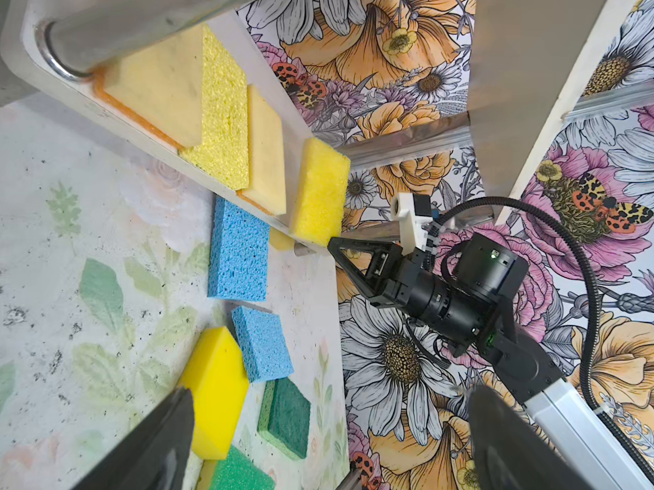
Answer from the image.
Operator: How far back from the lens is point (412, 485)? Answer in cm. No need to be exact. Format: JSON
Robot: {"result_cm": 77}
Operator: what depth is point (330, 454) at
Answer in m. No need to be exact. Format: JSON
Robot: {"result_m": 0.64}
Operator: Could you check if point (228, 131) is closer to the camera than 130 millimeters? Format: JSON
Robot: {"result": false}
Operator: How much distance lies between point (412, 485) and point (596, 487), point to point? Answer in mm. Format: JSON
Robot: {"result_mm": 475}
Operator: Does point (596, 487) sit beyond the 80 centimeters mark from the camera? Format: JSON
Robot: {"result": false}
